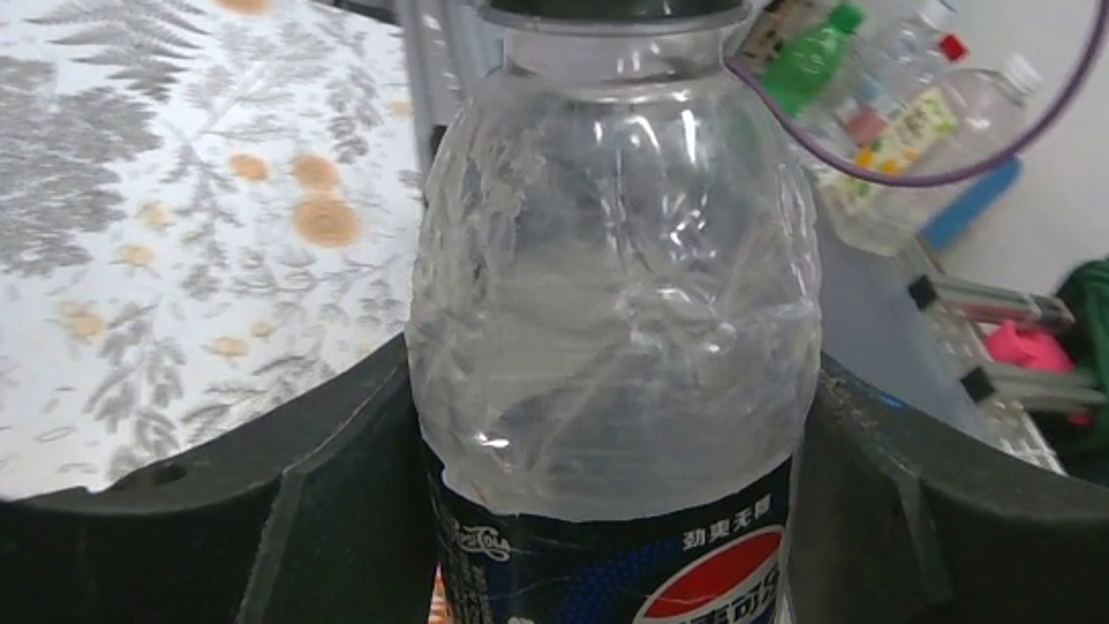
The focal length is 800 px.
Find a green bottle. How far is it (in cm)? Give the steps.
Pixel: (807, 61)
Endpoints: (778, 101), (850, 3)
Span in the image = sqrt((850 - 778)**2 + (101 - 3)**2) = 122 px
True span ~ 12.6 cm
Depth = focal length * true span / span in the image = 800 * 12.6 / 122 = 82.6 cm
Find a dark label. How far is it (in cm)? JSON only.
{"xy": [608, 616], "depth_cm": 9.6}
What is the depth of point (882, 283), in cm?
78.6
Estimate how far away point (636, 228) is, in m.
0.084
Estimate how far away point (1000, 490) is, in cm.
6.9
